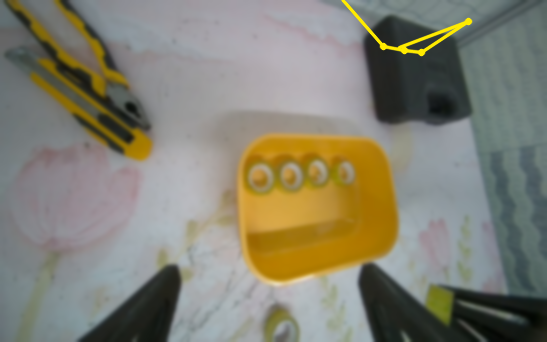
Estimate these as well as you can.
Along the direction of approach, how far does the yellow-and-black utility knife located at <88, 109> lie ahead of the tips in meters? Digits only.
0.153

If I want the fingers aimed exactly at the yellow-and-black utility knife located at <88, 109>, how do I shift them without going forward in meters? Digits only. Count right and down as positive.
-0.200, -0.045

